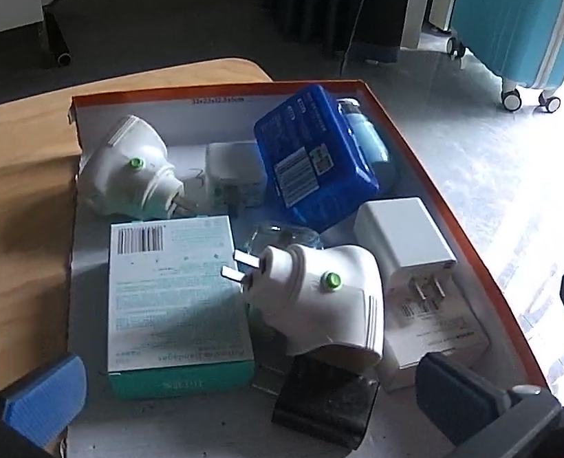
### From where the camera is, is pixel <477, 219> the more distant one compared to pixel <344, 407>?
yes

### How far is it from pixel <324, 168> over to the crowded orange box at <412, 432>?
About 0.156 m.

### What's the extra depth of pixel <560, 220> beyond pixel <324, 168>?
0.691 m more distance.

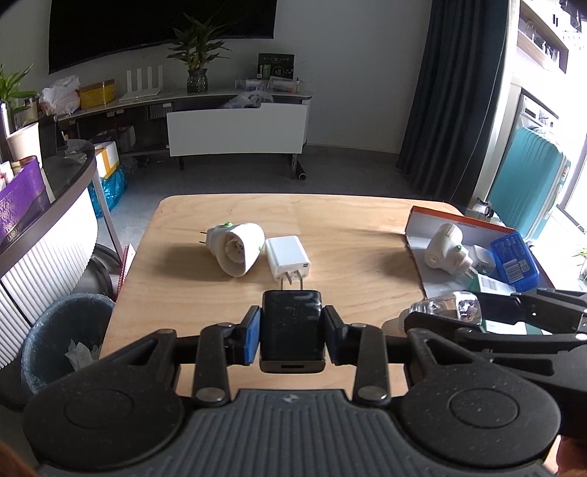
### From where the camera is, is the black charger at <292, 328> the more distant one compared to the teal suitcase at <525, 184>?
no

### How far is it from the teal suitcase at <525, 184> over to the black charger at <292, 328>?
About 1.534 m.

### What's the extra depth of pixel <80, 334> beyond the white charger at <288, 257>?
0.098 m more distance.

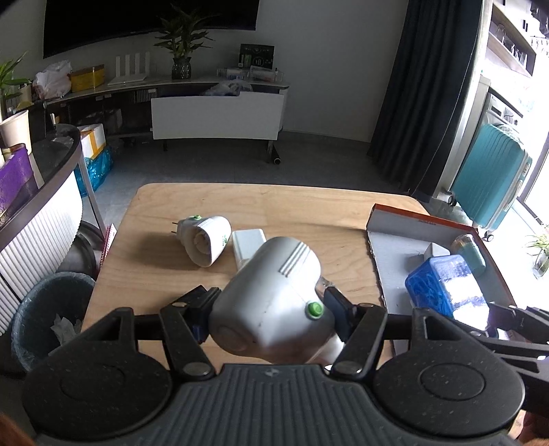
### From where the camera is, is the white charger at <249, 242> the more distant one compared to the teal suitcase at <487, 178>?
no

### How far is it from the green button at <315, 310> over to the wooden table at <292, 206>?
About 0.324 m.

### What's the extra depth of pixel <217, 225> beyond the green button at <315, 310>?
0.183 m more distance.

